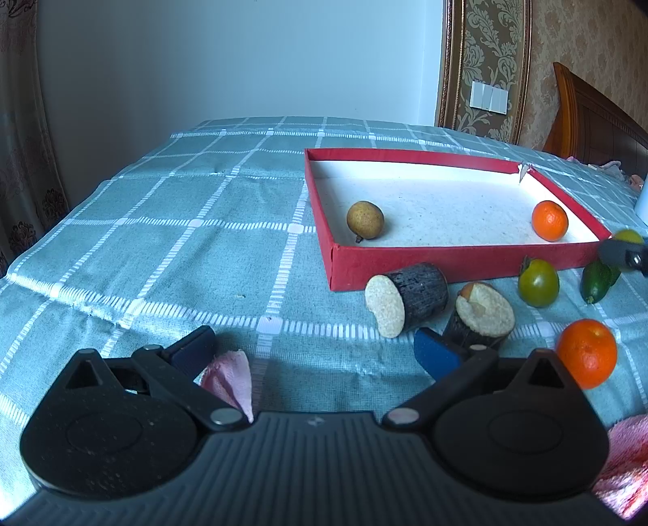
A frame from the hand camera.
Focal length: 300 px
| extra depth of point (85, 134) over point (414, 285) (centimetres) | 50.1 |
| point (281, 32) ↔ point (548, 134) distance (centimetres) | 108.1 |
| viewer distance to point (156, 152) (centimetres) | 43.1 |
| d(point (85, 134), point (301, 328)) (centimetres) | 92.1 |
